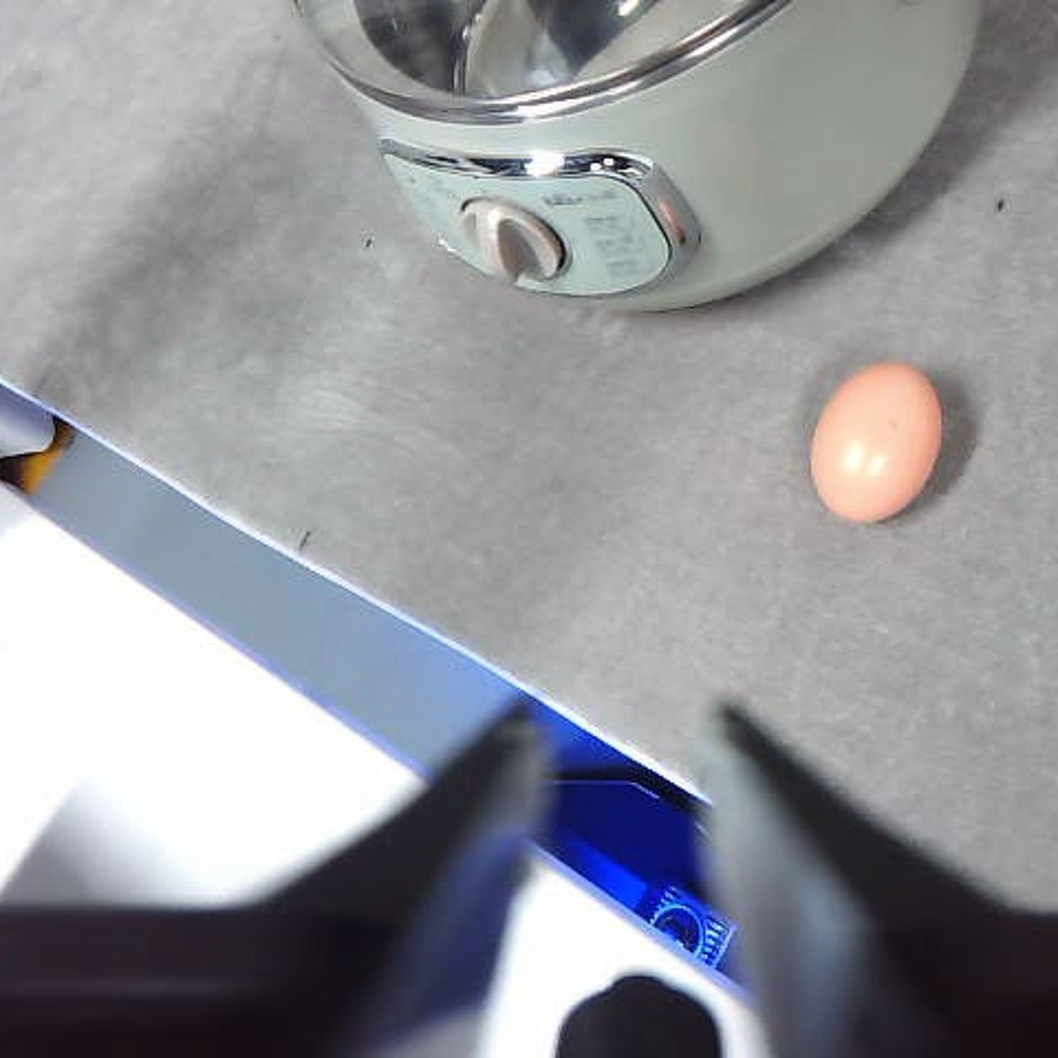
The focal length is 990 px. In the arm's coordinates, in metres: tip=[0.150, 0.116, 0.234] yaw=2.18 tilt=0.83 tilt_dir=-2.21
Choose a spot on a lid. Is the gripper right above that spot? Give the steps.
Lid: at (461, 60)
Where the gripper would land: (832, 860)
Gap right in the image ≈ -0.138 m
Gap up in the image ≈ 0.346 m
Image right, in the arm's axes = (cos(yaw), sin(yaw)) = (cos(2.18), sin(2.18)) = (-0.572, 0.820)
Image up, in the arm's axes = (-sin(yaw), cos(yaw)) = (-0.820, -0.572)
Move = gap right * image right + gap up * image up = -0.138 * (-0.572, 0.820) + 0.346 * (-0.820, -0.572) = (-0.205, -0.311) m
Goal = tip + move = (0.150, 0.116) + (-0.205, -0.311) = (-0.055, -0.195) m
Length of the move = sqrt((-0.205)^2 + (-0.311)^2) = 0.372 m
Lined up (within 0.02 m)? 0.372 >= 0.02, so no
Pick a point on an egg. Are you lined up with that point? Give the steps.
Egg: at (878, 435)
Where the gripper would land: (832, 860)
Gap right in the image ≈ 0.030 m
Gap up in the image ≈ 0.135 m
Image right, in the arm's axes = (cos(yaw), sin(yaw)) = (cos(2.18), sin(2.18)) = (-0.572, 0.820)
Image up, in the arm's axes = (-sin(yaw), cos(yaw)) = (-0.820, -0.572)
Move = gap right * image right + gap up * image up = 0.030 * (-0.572, 0.820) + 0.135 * (-0.820, -0.572) = (-0.128, -0.053) m
Goal = tip + move = (0.150, 0.116) + (-0.128, -0.053) = (0.022, 0.063) m
Length of the move = sqrt((-0.128)^2 + (-0.053)^2) = 0.139 m
Lined up (within 0.02 m)? 0.139 >= 0.02, so no
